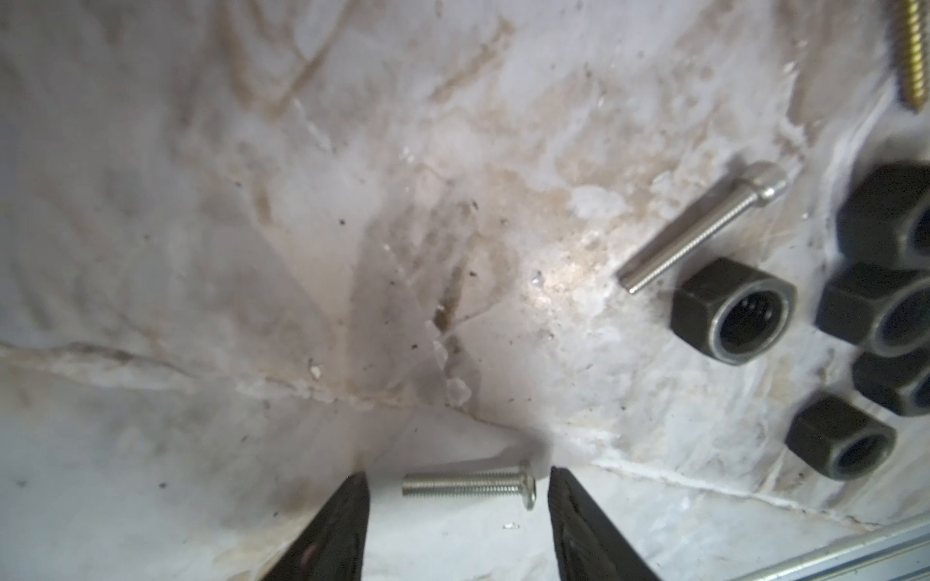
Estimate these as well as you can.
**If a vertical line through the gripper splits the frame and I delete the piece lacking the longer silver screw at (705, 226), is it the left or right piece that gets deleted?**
Left

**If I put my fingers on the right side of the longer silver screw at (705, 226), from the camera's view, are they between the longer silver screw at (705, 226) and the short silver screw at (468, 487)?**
No

